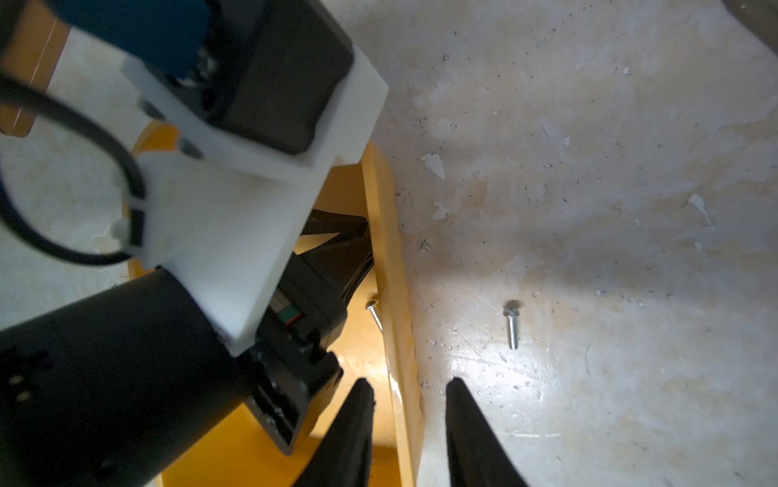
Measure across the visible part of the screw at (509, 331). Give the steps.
Physical size: about 2.3 cm
Edge pixels: (509, 347), (511, 307)
Size in the image = sqrt((511 - 509)^2 + (347 - 307)^2) = 40 px
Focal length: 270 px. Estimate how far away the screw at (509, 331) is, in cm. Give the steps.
Depth = focal length * physical size / size in the image = 270 * 2.3 / 40 = 15.5 cm
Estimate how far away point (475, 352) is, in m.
0.17
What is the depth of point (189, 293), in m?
0.09
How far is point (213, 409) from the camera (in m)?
0.09
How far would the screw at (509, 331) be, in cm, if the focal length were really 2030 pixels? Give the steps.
Depth = focal length * physical size / size in the image = 2030 * 2.3 / 40 = 116.7 cm
